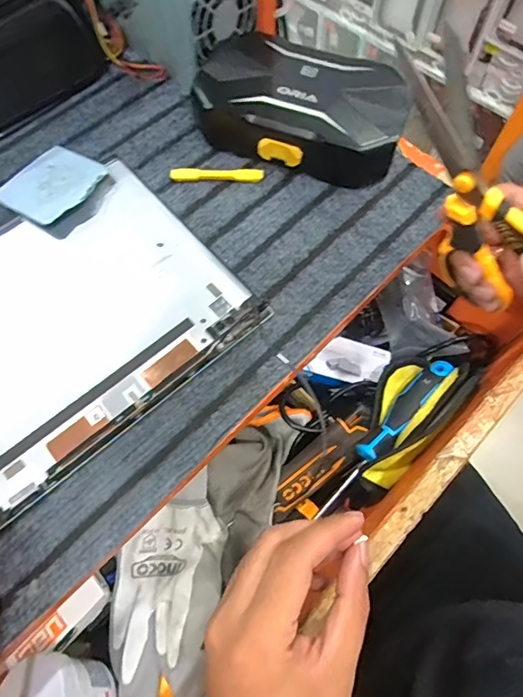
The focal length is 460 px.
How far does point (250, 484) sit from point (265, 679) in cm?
21.7

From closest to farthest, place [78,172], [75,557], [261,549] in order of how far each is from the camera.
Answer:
[261,549]
[75,557]
[78,172]

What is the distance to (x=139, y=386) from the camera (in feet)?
1.106

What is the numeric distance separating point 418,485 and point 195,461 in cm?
15.3

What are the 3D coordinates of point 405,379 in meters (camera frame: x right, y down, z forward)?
(0.131, 0.029, 0.423)

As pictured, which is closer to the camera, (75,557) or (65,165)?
(75,557)

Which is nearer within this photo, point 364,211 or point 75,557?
point 75,557

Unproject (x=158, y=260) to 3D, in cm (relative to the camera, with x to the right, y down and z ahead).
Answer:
(-8.5, -7.3, 38.4)

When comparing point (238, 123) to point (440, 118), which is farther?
point (238, 123)

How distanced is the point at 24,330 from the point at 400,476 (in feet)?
1.074

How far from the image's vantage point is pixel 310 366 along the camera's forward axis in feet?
1.420

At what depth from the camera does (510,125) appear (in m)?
0.833

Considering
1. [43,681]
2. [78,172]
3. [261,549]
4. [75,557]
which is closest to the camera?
[261,549]

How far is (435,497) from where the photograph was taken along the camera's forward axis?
31.3cm

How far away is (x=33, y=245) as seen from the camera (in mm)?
390

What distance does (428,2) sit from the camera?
30.70 inches

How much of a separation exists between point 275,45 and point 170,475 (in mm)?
378

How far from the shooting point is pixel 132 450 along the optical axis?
32.2 cm

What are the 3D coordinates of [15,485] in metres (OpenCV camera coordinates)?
(-0.164, 0.092, 0.310)

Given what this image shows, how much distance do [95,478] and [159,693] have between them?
0.189 metres

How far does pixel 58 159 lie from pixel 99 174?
4.9 cm

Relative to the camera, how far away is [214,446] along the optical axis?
32.5cm

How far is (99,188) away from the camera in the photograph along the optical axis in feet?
1.316
